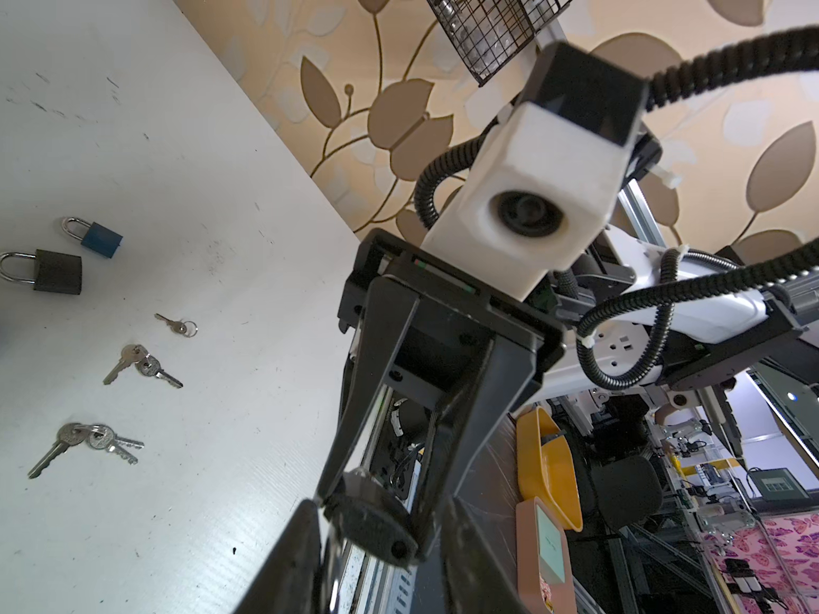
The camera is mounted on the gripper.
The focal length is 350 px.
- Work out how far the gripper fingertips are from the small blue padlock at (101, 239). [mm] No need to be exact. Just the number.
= 362
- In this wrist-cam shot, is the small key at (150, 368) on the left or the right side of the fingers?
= left
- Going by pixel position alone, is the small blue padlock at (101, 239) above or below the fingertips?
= above
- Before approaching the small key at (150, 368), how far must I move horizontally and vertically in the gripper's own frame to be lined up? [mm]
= left 206; down 93
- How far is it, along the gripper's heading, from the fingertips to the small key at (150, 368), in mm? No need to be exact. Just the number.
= 204
